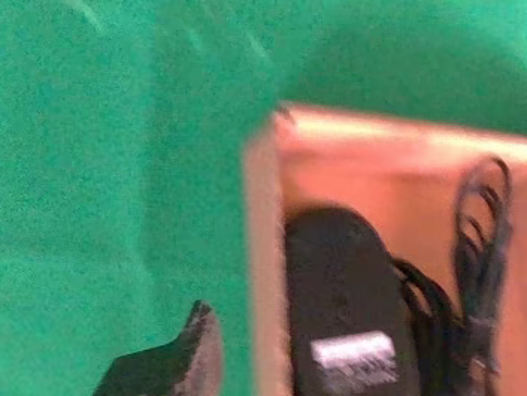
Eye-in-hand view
Prompt: How wide must the gripper open to fit around the white label @ 356,351?
Response: 0.027 meters.

Prompt: how long the white label @ 356,351 in real life
Response: 0.037 meters.

